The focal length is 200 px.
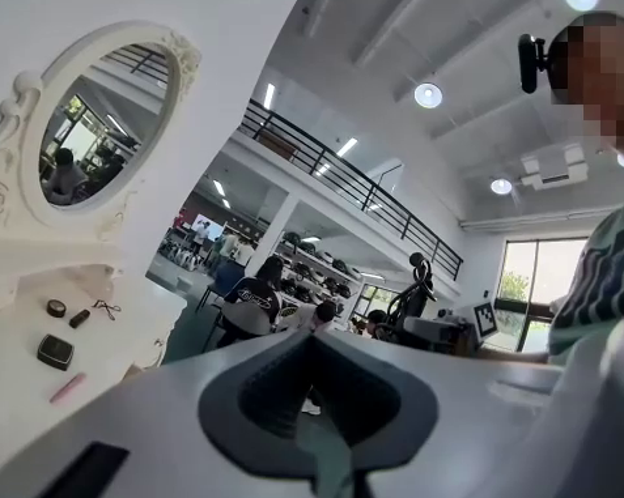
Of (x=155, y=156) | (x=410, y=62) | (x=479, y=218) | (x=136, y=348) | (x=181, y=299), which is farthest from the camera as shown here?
(x=479, y=218)

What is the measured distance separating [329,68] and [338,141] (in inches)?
77.56

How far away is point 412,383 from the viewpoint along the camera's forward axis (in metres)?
0.057

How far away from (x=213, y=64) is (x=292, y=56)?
4.843 m

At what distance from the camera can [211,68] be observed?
558 millimetres

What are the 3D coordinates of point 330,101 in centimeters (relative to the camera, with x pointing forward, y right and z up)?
(409.0, 47.9, 363.6)

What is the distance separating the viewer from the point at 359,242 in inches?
166.60

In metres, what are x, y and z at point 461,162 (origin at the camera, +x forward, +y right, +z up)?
(4.625, 4.352, 2.411)

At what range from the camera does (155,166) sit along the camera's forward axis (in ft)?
2.194

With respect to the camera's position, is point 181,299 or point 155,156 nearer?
point 155,156

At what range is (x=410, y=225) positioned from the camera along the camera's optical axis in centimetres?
466.0

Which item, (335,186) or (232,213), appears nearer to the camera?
(335,186)

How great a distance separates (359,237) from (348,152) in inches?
116.10

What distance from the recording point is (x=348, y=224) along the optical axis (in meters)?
3.851

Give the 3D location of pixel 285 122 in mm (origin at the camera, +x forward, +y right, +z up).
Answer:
(3498, -522, 2570)

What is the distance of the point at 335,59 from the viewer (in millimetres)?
3494

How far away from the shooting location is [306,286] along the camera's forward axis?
12.371 feet

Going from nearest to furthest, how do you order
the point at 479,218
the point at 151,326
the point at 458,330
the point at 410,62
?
the point at 458,330
the point at 151,326
the point at 410,62
the point at 479,218

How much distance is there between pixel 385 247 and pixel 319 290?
1.706 metres

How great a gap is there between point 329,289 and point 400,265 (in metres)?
1.855

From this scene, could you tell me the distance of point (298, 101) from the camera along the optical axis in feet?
14.109

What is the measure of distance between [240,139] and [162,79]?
2.339 metres

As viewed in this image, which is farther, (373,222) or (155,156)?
(373,222)
